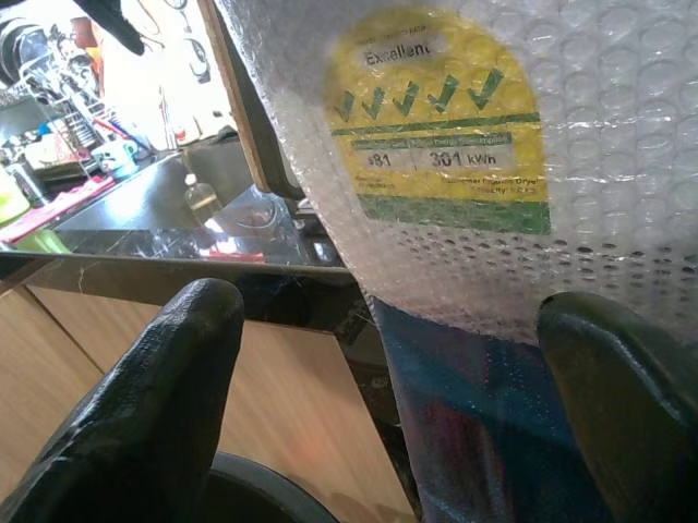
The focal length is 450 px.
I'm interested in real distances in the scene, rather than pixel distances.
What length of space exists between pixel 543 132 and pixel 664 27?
33 millimetres

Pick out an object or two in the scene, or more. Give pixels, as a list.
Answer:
- clear bubble wrap (611, 218)

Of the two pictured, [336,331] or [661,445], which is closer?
[661,445]

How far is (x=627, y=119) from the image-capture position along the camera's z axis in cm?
10.8

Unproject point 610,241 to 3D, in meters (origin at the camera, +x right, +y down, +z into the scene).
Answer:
(0.078, -0.005, 0.133)

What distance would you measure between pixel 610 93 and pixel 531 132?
0.021 meters

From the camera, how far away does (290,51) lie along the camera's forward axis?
15.2 cm

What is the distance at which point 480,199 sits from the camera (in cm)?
14.6

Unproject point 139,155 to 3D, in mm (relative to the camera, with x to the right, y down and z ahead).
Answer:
(-627, -303, 1284)

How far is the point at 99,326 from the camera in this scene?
2.975ft

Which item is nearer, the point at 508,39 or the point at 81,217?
the point at 508,39

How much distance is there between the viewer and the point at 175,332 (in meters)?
0.072

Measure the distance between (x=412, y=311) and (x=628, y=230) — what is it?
0.117m

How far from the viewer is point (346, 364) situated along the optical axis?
0.498 meters

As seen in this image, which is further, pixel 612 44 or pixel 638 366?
pixel 612 44

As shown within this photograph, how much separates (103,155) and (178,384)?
1406 mm

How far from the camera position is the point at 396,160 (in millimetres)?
155

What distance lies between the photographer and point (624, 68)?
0.102 meters
